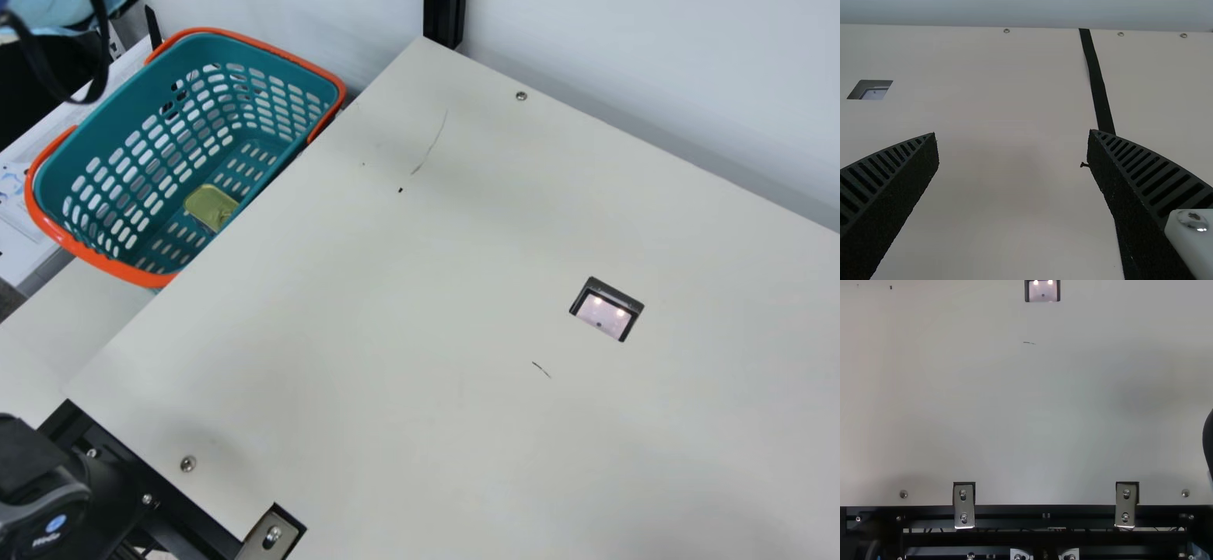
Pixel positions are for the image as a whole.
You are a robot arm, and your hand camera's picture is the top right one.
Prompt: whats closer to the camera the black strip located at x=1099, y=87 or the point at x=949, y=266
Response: The point at x=949, y=266

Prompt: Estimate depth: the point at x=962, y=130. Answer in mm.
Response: 332 millimetres

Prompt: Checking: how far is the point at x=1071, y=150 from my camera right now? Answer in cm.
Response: 31.5 centimetres

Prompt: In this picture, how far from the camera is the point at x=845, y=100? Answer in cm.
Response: 37.0 centimetres

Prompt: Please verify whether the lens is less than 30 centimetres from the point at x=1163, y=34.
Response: No

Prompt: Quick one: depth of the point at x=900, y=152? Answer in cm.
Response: 9.7 centimetres

